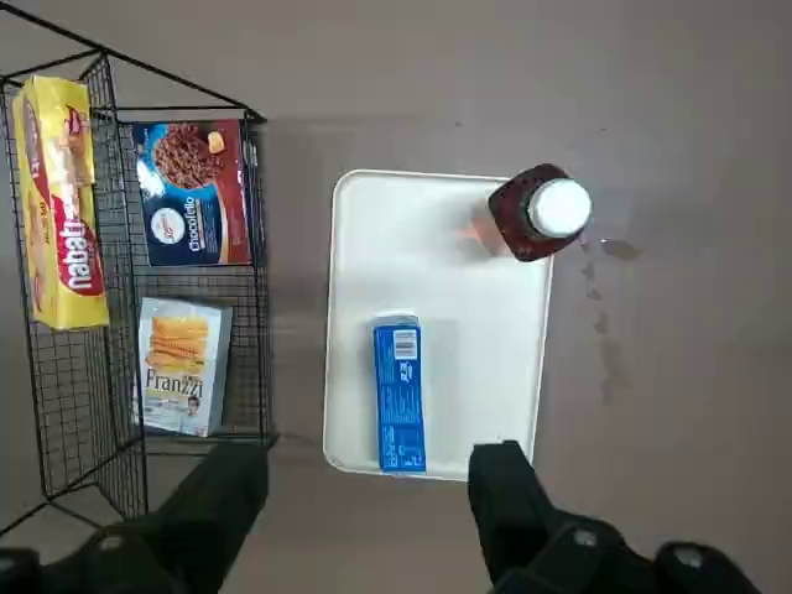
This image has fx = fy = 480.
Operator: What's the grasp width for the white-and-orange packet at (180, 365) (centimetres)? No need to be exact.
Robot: 10 cm
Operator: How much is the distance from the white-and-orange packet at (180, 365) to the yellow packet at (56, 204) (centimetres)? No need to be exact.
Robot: 24 cm
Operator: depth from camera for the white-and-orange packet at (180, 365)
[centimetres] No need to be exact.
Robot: 56 cm
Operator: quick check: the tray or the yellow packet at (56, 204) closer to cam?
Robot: the yellow packet
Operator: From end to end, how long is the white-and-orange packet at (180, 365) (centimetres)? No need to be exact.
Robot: 16 cm
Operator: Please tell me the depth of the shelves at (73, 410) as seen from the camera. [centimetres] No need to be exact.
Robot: 62 cm
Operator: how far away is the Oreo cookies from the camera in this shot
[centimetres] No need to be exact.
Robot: 55 cm
